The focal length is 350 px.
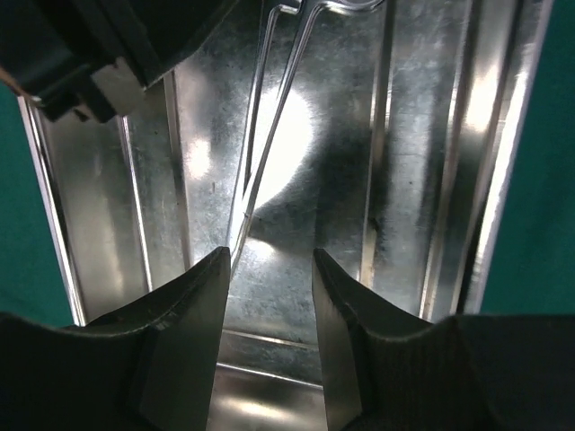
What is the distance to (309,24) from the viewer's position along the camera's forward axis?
0.439 ft

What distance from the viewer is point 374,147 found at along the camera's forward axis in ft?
0.47

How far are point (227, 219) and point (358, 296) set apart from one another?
0.319 ft

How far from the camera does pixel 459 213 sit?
0.461 feet

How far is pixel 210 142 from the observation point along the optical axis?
162mm

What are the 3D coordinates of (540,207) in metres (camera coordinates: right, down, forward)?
(0.095, -0.002, 0.129)

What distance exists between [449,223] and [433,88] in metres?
0.05

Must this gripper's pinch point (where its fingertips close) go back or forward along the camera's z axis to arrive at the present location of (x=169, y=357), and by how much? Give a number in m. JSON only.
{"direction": "back", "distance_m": 0.076}

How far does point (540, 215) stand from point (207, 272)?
0.404 feet

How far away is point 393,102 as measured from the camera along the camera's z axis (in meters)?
0.14

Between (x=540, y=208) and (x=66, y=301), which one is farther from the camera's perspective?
(x=66, y=301)

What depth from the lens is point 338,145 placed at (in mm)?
149

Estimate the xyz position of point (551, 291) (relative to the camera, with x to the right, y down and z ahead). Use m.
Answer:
(0.106, 0.031, 0.138)

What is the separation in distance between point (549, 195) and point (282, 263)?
4.50 inches

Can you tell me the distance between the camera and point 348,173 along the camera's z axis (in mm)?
152

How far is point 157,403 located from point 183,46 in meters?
0.08

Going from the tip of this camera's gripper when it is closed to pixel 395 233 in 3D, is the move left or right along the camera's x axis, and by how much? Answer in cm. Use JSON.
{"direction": "right", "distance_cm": 5.5}

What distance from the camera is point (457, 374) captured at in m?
0.03

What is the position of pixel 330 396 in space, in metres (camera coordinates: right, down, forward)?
(0.012, 0.051, 0.096)

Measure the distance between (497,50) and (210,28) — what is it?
0.10m

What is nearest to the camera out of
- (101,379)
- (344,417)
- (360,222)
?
(101,379)

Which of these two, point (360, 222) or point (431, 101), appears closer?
point (431, 101)

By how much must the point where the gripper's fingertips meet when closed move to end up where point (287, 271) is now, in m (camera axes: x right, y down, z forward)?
(0.008, 0.010, 0.028)

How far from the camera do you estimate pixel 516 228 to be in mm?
133

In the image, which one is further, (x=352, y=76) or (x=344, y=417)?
(x=352, y=76)

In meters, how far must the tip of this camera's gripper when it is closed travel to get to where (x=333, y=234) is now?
0.03

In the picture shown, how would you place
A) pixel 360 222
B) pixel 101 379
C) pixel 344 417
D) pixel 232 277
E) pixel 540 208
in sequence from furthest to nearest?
pixel 232 277 > pixel 360 222 > pixel 540 208 > pixel 344 417 > pixel 101 379
